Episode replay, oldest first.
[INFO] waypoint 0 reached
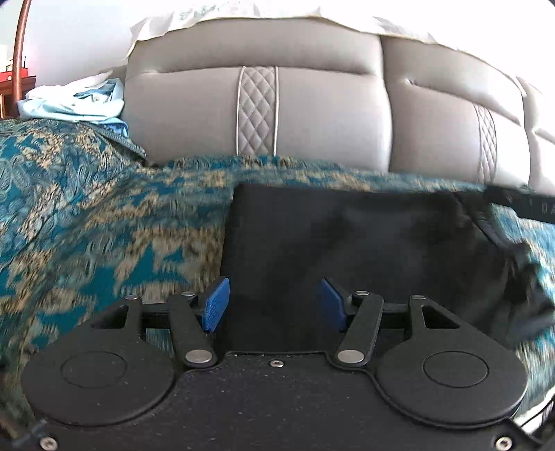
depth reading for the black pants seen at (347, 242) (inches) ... 9.2
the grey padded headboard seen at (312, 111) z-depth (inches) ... 21.1
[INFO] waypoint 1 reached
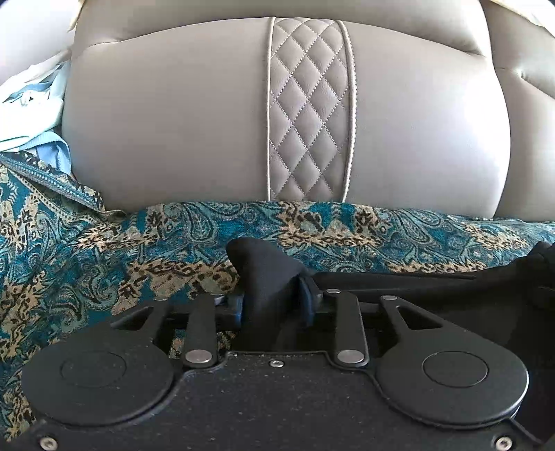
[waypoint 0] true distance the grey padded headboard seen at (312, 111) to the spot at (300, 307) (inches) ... 18.5
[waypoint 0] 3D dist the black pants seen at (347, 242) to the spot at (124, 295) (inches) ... 8.1
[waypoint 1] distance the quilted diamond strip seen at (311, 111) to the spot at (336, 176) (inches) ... 2.8
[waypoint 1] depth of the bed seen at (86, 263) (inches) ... 7.9
